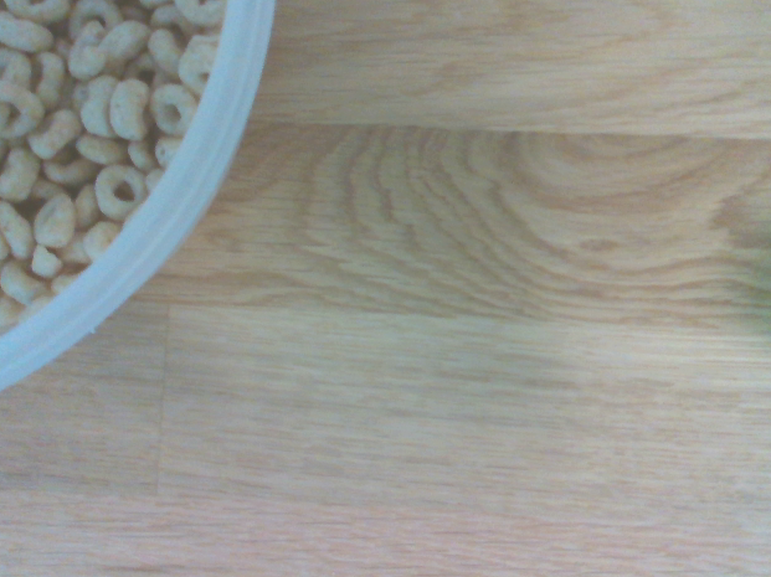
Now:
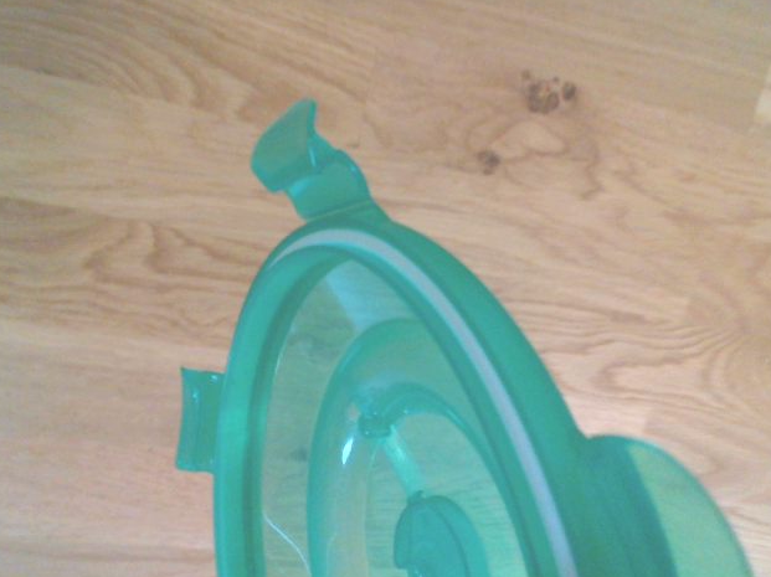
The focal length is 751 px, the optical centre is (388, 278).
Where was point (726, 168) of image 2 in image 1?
out of view
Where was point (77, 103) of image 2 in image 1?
out of view
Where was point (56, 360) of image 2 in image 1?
[687, 393]
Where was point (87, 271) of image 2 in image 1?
[717, 231]
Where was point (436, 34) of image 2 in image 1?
out of view
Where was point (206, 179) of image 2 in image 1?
out of view
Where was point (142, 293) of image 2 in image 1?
out of view
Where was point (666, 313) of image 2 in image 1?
out of view
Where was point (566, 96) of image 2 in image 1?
out of view
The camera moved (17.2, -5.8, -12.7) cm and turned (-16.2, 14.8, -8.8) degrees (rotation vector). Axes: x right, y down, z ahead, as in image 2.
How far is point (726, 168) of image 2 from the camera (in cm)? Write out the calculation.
In image 1: out of view, so can't triangulate
Depth by eye ≈ 38.9 cm
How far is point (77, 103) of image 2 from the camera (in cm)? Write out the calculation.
In image 1: out of view, so can't triangulate
Depth by eye ≈ 31.9 cm
